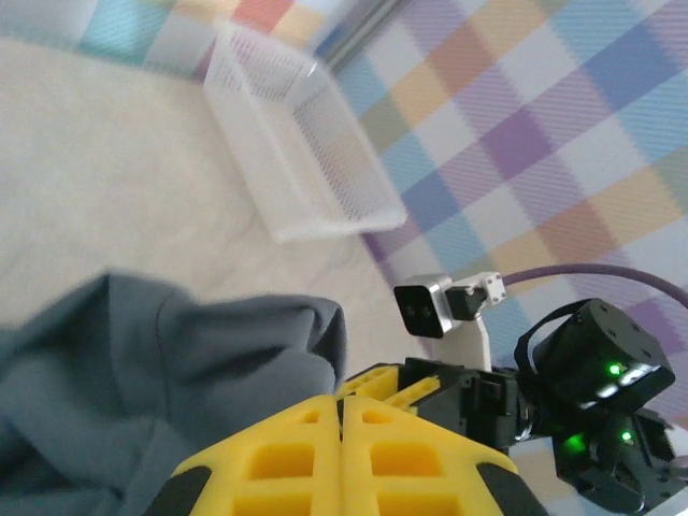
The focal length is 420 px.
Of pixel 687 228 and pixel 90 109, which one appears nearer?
pixel 90 109

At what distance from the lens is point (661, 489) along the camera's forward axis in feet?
0.957

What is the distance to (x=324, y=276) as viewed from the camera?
25.20 inches

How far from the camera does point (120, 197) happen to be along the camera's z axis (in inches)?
17.67

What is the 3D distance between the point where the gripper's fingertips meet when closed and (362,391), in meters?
0.198

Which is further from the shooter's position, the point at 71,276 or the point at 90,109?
the point at 90,109

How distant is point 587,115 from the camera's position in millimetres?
626

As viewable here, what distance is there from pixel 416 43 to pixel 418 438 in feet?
2.622

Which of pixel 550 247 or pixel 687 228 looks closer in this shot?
pixel 687 228

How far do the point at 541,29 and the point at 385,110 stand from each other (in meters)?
0.280

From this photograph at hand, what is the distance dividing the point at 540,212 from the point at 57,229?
658 millimetres

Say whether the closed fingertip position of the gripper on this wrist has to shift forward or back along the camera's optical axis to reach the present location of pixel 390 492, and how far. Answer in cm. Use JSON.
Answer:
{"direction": "back", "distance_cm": 3.5}

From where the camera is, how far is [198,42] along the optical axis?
0.617 m

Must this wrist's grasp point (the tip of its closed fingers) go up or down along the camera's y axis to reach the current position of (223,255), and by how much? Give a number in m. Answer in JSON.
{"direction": "up", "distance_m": 0.040}

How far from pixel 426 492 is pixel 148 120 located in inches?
22.73

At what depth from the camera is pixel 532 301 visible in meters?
0.709

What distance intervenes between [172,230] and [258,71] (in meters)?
0.364

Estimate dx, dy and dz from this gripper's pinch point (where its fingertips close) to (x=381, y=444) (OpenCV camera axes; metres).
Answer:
(0.006, -0.004, -0.023)

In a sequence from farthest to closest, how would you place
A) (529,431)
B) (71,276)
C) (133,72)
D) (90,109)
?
(133,72) > (90,109) > (71,276) > (529,431)

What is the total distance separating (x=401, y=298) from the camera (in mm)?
299

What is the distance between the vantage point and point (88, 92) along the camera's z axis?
0.486 metres

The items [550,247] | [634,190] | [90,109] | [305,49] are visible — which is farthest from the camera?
[305,49]

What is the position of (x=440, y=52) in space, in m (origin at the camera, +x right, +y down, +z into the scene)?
(0.177, -0.358, 0.725)

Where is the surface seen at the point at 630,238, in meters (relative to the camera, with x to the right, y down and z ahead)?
(0.435, -0.032, 0.621)

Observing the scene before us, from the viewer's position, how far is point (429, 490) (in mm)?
58

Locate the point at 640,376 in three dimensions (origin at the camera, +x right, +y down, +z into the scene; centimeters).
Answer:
(18.8, 7.3, 26.0)

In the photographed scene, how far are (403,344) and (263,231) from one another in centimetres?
30.5
